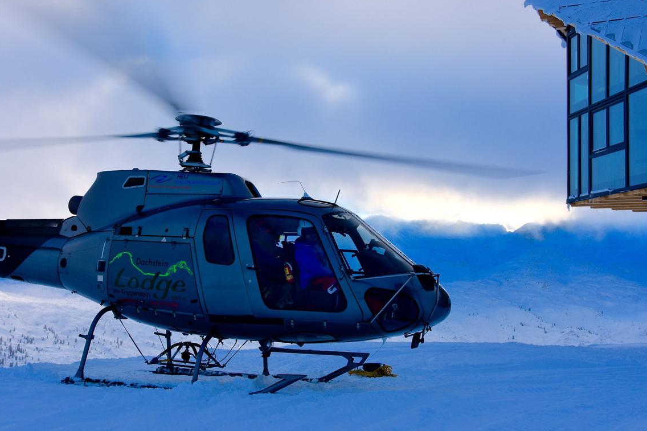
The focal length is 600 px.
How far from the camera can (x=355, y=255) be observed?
7.46 meters

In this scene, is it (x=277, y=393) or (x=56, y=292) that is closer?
(x=277, y=393)

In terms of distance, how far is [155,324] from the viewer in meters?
8.34

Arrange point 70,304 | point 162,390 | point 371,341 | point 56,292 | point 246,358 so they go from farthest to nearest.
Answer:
1. point 56,292
2. point 70,304
3. point 371,341
4. point 246,358
5. point 162,390

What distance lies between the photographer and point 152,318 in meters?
8.30

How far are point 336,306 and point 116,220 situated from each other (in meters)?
3.64

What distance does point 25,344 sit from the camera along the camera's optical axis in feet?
44.6

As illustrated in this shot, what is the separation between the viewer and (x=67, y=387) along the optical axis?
7582mm

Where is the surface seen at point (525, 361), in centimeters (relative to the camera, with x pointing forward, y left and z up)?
(1051, -353, -255)

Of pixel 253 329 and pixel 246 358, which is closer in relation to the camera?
pixel 253 329

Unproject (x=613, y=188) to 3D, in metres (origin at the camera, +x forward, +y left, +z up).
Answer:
(16.65, -8.02, 0.76)

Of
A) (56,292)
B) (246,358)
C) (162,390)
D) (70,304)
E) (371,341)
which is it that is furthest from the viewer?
(56,292)

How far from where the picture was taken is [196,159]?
8.70 metres

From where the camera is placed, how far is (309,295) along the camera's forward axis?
23.9ft

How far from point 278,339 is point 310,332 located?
0.55 meters

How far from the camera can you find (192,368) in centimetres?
929

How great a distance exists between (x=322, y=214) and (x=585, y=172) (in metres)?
13.4

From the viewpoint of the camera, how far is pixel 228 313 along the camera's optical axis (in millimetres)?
7662

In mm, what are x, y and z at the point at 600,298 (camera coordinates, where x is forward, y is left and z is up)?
(38456, -17685, -5306)

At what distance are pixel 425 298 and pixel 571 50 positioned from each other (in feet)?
50.3

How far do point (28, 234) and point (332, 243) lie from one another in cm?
531

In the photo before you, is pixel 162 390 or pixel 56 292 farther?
pixel 56 292

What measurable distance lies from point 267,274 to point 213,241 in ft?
2.94
